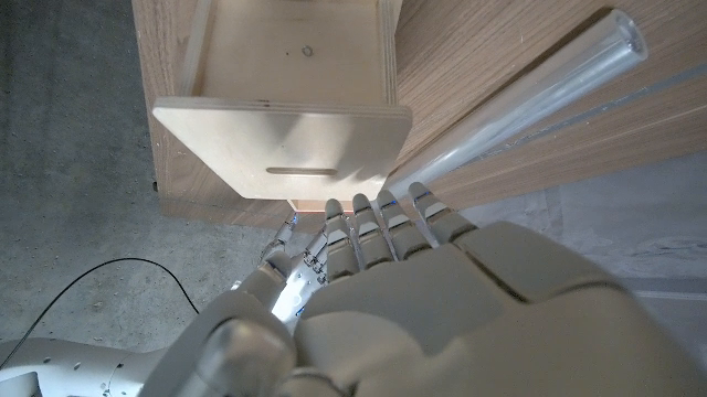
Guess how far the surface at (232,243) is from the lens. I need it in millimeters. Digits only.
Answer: 906
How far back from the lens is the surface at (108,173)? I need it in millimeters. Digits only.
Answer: 735
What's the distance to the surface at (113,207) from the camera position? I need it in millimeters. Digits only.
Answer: 728
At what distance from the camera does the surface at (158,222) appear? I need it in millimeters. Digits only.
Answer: 785
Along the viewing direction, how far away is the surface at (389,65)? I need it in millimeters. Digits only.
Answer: 155
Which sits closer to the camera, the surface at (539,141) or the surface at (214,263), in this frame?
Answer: surface at (539,141)
